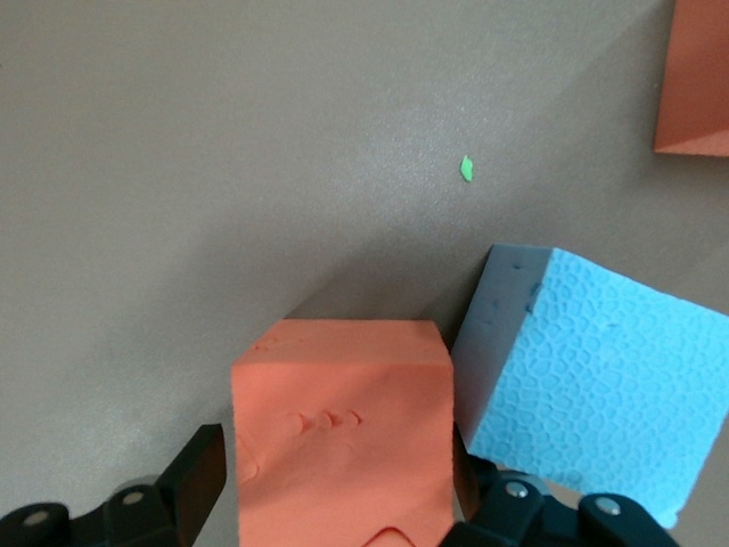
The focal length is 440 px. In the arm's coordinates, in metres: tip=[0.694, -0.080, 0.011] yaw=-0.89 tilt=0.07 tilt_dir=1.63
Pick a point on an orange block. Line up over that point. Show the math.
Orange block: at (343, 403)
Spot straight below the gripper: (338, 435)
Error right in the picture ≈ 0.006 m
Error up in the picture ≈ 0.027 m
Picture right, in the arm's axes = (cos(yaw), sin(yaw)) = (cos(-0.89), sin(-0.89)) = (0.629, -0.777)
Picture up, in the arm's axes = (-sin(yaw), cos(yaw)) = (0.777, 0.629)
Move = error right × picture right + error up × picture up = 0.006 × (0.629, -0.777) + 0.027 × (0.777, 0.629) = (0.025, 0.012) m
Target = tip + move = (0.694, -0.080) + (0.025, 0.012) = (0.719, -0.068) m
Length of the move = √(0.025² + 0.012²) = 0.028 m
Lined up before the move (within 0.02 m)? 0.028 ≥ 0.02, so no
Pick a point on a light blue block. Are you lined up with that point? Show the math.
Light blue block: at (594, 375)
Spot straight below the gripper: (338, 435)
Error right in the picture ≈ 0.073 m
Error up in the picture ≈ 0.036 m
Picture right, in the arm's axes = (cos(yaw), sin(yaw)) = (cos(-0.89), sin(-0.89)) = (0.629, -0.777)
Picture up, in the arm's axes = (-sin(yaw), cos(yaw)) = (0.777, 0.629)
Move = error right × picture right + error up × picture up = 0.073 × (0.629, -0.777) + 0.036 × (0.777, 0.629) = (0.074, -0.034) m
Target = tip + move = (0.694, -0.080) + (0.074, -0.034) = (0.768, -0.114) m
Length of the move = √(0.074² + (-0.034)²) = 0.081 m
Lined up (within 0.02 m)? 0.081 ≥ 0.02, so no
